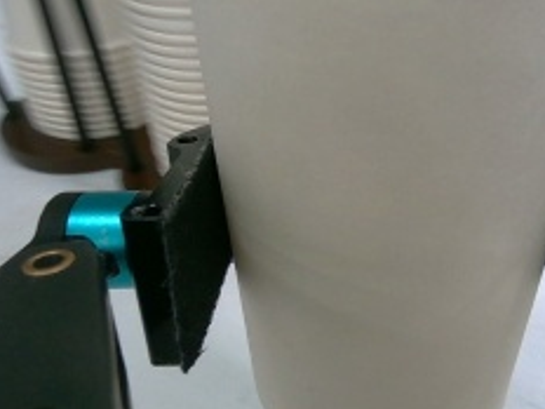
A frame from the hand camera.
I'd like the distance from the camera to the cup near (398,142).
About 63 mm

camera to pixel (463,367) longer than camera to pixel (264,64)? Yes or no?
Yes

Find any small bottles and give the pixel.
I don't see any small bottles in this image.

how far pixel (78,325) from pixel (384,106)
About 43 mm

